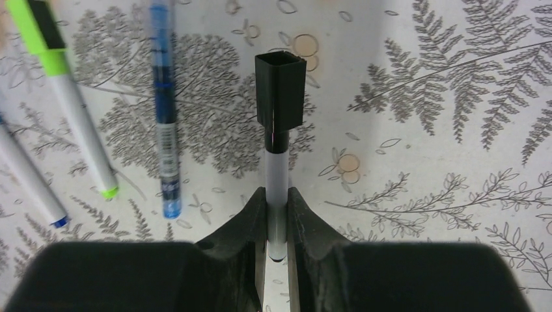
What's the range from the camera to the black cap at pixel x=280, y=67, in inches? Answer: I'd estimate 3.3 in.
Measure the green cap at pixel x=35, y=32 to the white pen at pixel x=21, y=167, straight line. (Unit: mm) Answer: I get 90 mm.
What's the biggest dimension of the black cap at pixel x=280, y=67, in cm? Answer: It comes to about 2.6 cm.
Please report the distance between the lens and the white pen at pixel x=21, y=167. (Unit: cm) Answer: Close to 17.4 cm.
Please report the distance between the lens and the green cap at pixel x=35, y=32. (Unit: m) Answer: That's 0.132 m.
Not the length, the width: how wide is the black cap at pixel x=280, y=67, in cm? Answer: About 1.6 cm across.
